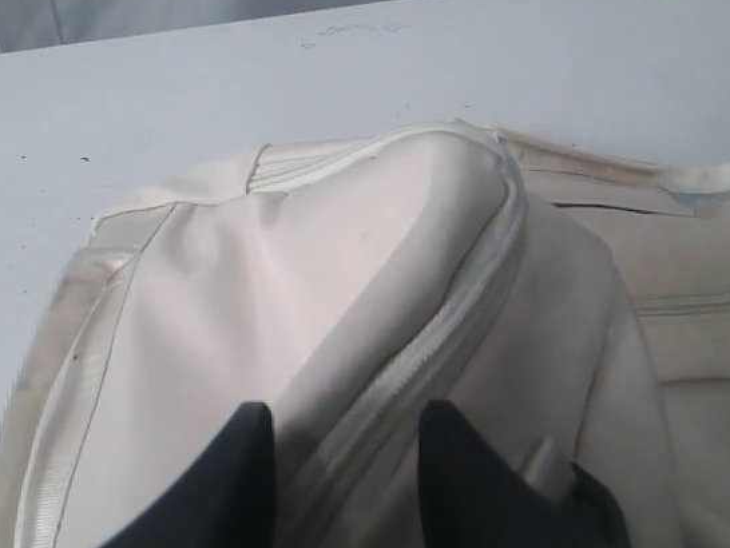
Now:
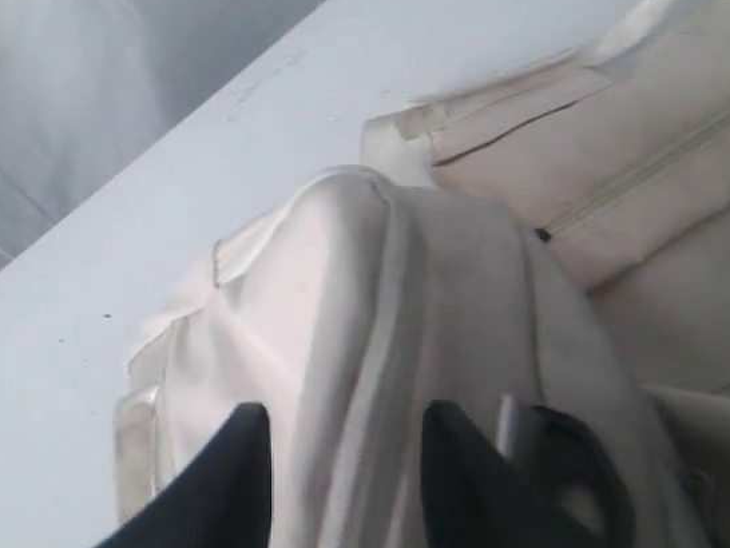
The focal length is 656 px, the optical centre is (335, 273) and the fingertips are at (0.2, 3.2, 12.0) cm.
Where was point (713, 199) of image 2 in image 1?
out of view
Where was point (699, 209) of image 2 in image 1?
[720, 366]
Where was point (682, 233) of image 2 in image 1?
[693, 380]
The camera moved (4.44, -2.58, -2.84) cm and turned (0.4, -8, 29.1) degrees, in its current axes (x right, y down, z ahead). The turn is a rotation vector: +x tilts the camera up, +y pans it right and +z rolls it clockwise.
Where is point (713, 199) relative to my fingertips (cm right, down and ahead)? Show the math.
In image 1: out of view, so can't triangulate
Depth by eye ~ 29.6 cm
Right of the camera ~ 16.8 cm
Down from the camera ~ -3.3 cm
Offset = (right, down, depth) - fingertips = (16.8, -3.3, 29.6) - (0.2, 3.2, 12.0) = (16.6, -6.5, 17.6) cm
Would the fingertips close on that exact spot? no
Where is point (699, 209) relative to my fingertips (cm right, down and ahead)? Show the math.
In image 1: (720, 366)
Lens distortion: small
With the camera's turn undone = (720, 366) rotated by (-0.4, 8, -29.1) degrees = (849, 136)
Parallax in x = 849 - 699 = 150 px
Pixels from centre = 849 - 335 = 514 px
Depth = (focal length * move right - pixels from centre * move ahead) / parallax = (656 * 4.44 - 514 * (-2.84)) / 150 = (2912.64 - (-1459.76)) / 150 = 4372.4 / 150 = 29.1 cm
Right of the camera ~ 16.0 cm
Down from the camera ~ -2.8 cm
Offset = (right, down, depth) - fingertips = (16.0, -2.8, 29.1) - (0.2, 3.2, 12.0) = (15.8, -6.0, 17.1) cm
Would the fingertips close on that exact spot? no
